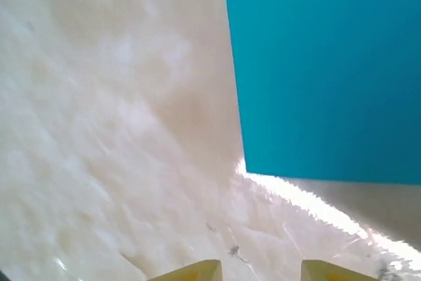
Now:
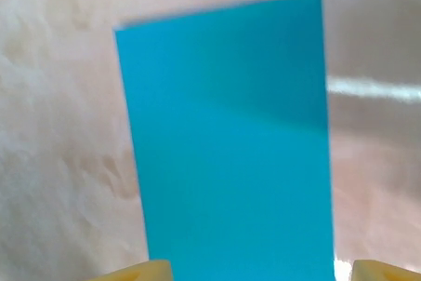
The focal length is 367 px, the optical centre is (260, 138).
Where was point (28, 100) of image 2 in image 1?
out of view
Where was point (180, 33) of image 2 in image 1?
out of view
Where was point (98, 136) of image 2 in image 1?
out of view
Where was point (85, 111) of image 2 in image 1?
out of view
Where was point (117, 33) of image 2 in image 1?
out of view
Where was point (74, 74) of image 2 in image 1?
out of view
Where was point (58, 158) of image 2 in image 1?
out of view
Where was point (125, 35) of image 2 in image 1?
out of view
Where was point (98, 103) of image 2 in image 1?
out of view
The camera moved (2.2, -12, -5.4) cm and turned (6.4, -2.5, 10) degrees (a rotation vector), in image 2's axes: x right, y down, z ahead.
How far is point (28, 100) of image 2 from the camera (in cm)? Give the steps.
Match in image 1: out of view, so can't triangulate
Depth by eye: about 21.5 cm
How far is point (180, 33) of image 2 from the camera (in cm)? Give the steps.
Match in image 1: out of view, so can't triangulate
Depth by eye: about 14.8 cm
